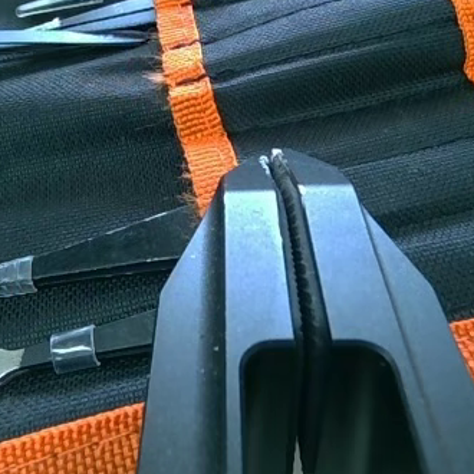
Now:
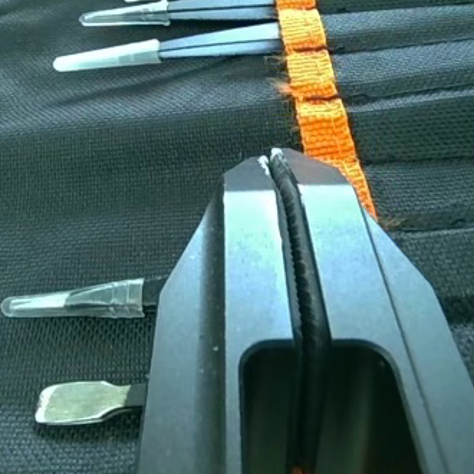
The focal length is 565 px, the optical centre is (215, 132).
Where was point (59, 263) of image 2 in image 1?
out of view
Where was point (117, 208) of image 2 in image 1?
[8, 199]
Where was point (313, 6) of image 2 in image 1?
[188, 1]
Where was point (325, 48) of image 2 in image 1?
[197, 41]
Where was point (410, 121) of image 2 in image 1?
[271, 90]
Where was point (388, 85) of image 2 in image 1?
[253, 62]
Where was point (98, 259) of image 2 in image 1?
out of view
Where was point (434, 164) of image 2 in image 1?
[296, 126]
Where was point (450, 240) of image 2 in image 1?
hidden
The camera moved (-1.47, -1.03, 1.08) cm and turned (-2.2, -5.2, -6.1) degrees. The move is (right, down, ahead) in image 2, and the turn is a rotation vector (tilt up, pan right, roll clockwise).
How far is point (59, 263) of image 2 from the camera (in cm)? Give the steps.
In image 1: out of view, so can't triangulate
Estimated depth ≈ 10.9 cm
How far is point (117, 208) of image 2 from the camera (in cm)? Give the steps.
In image 1: (8, 199)
Lens distortion: small
With the camera's turn undone = (8, 199) rotated by (2.2, 5.2, 6.1) degrees = (60, 157)
Parallax in x = 60 - 117 = -57 px
Pixels from centre = 60 - 215 = -155 px
Depth = (focal length × move right - pixels from centre × move ahead) / parallax = (565 × (-1.47) - (-155) × 1.08) / (-57) = (-830.55 - (-167.4)) / (-57) = -663.15 / (-57) = 11.6 cm
